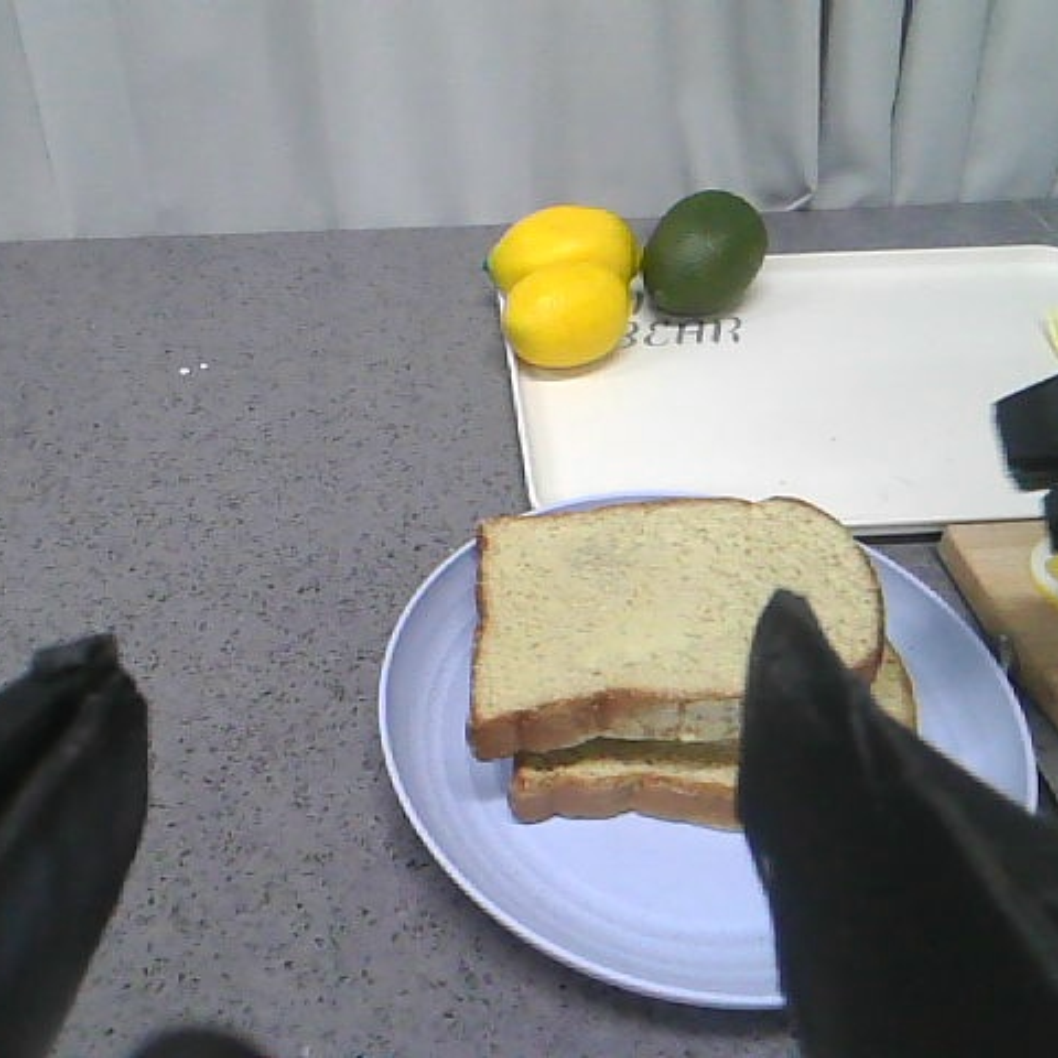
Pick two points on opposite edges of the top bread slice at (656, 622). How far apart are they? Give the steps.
Real size: about 14.0 cm
Endpoints: (475, 638), (879, 603)
Apparent size = sqrt((879 - 475)^2 + (638 - 603)^2) = 406 px
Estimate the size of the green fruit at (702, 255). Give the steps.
Real size: about 7.8 cm
Endpoints: (669, 314), (737, 196)
Apparent size = sqrt((737 - 669)^2 + (314 - 196)^2) = 136 px
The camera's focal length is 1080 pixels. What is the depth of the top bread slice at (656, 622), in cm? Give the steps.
Depth = focal length * real size / apparent size = 1080 * 14.0 / 406 = 37.2 cm
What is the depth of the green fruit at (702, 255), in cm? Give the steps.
Depth = focal length * real size / apparent size = 1080 * 7.8 / 136 = 61.9 cm
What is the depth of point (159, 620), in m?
0.461
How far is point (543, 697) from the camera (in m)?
0.350
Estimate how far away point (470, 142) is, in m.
0.736
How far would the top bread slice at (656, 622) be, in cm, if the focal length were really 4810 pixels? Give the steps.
Depth = focal length * real size / apparent size = 4810 * 14.0 / 406 = 165.9 cm
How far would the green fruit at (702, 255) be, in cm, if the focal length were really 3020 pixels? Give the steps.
Depth = focal length * real size / apparent size = 3020 * 7.8 / 136 = 173.2 cm
